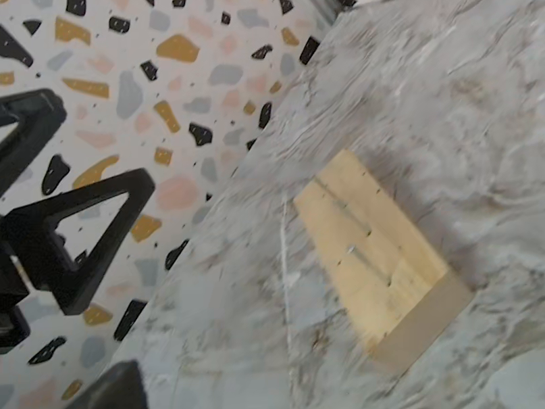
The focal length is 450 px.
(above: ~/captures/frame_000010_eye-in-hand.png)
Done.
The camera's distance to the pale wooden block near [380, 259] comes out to 35 cm.
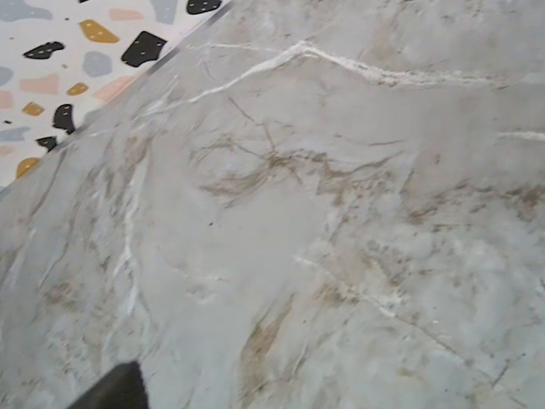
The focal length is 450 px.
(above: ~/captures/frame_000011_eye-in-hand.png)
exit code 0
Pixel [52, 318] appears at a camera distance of 52 cm.
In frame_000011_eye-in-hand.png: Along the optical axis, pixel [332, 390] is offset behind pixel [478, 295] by 5 cm.
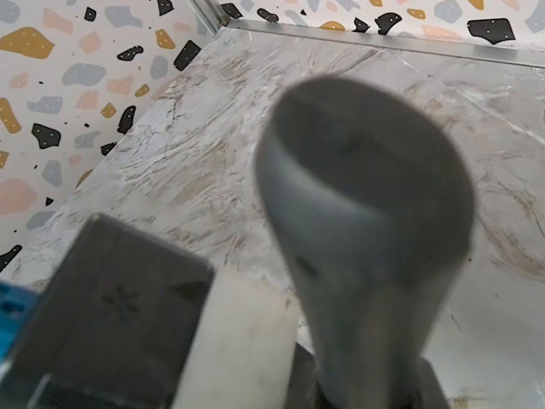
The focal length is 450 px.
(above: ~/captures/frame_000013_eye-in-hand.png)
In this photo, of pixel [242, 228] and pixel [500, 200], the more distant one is pixel [242, 228].
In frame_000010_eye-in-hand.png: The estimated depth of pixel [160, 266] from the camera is 77 cm.
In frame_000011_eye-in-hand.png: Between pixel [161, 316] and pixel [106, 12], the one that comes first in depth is pixel [161, 316].
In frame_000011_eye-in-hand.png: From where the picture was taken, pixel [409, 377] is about 26 cm away.
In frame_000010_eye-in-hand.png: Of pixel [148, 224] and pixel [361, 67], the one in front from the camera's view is pixel [361, 67].
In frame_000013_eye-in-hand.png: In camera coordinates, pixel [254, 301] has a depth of 9 cm.
